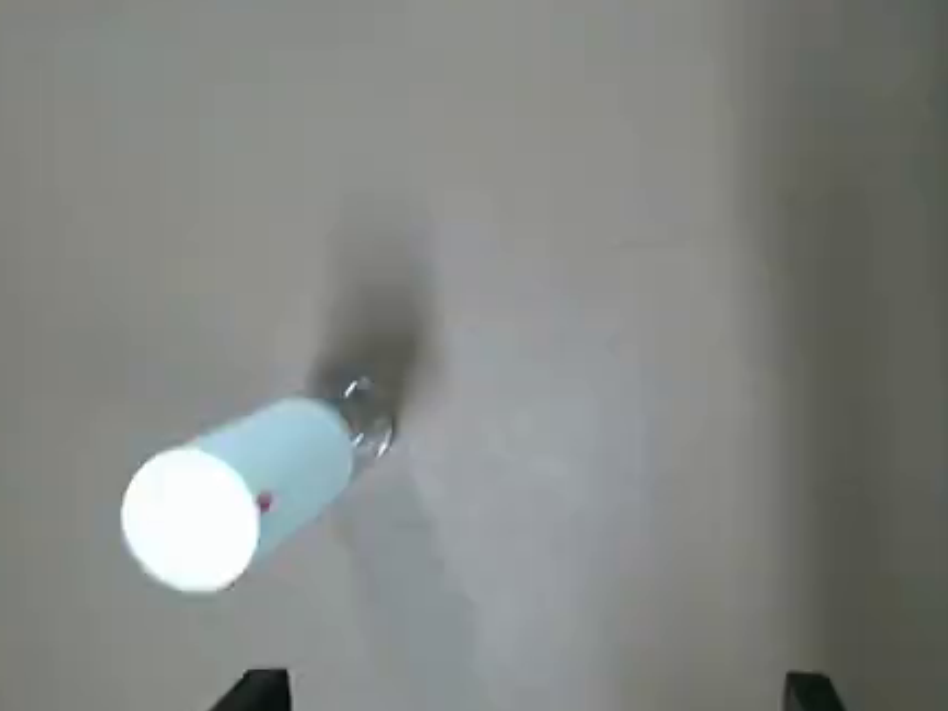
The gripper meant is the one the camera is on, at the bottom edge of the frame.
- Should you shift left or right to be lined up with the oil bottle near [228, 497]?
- Left!
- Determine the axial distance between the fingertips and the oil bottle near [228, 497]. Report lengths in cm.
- Around 19.4 cm forward.
